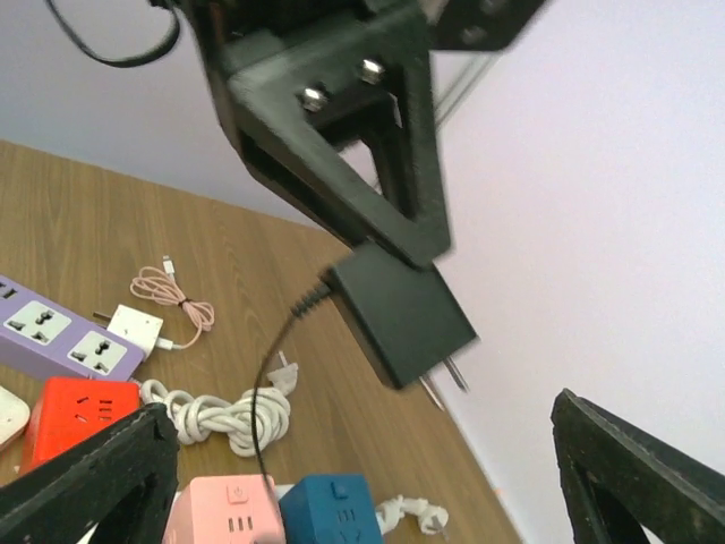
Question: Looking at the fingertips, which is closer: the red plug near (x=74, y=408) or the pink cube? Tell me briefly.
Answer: the pink cube

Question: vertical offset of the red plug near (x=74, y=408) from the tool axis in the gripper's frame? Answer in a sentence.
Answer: It's 13.7 cm down.

